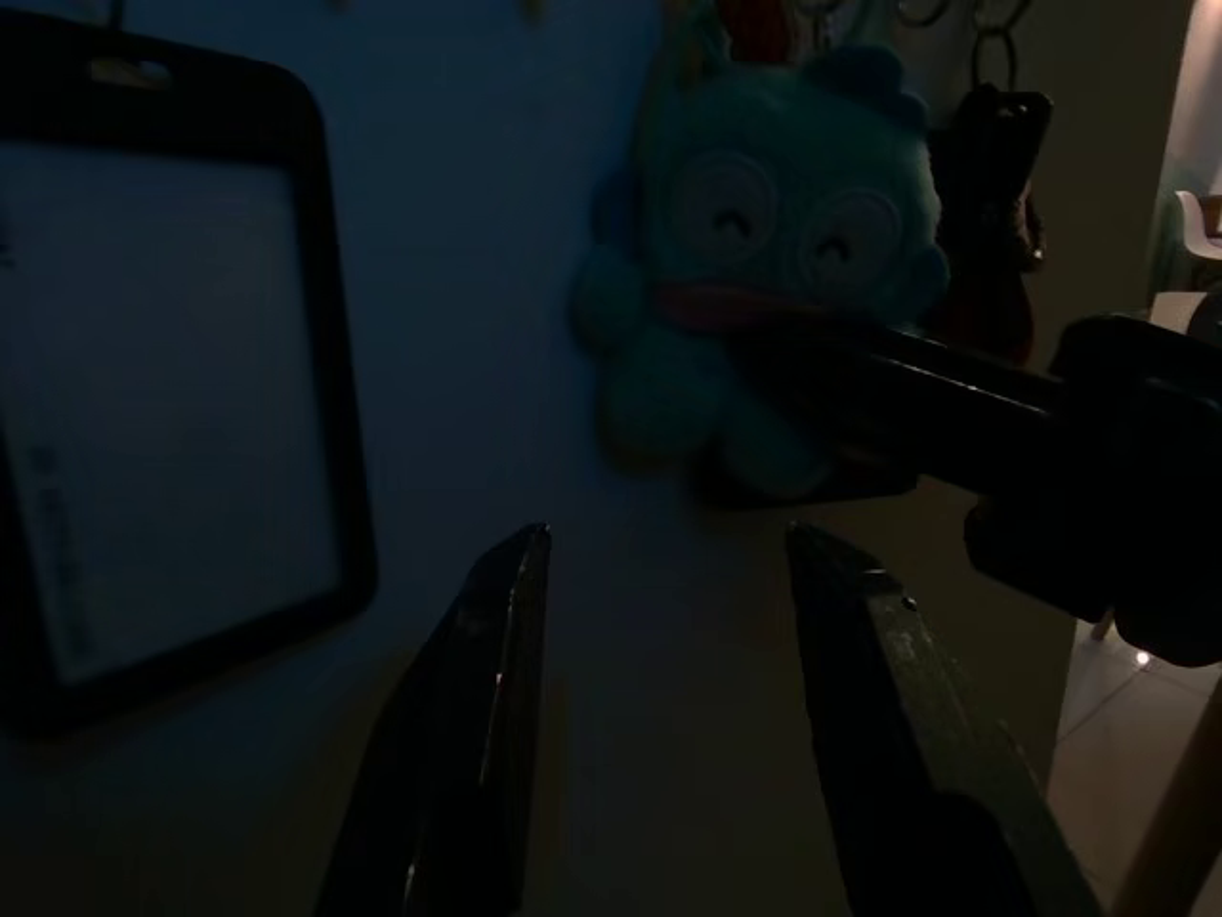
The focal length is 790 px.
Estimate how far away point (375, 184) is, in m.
0.154
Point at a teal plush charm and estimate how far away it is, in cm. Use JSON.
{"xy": [778, 182], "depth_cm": 17.5}
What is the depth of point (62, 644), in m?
0.126
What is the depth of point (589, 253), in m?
0.192
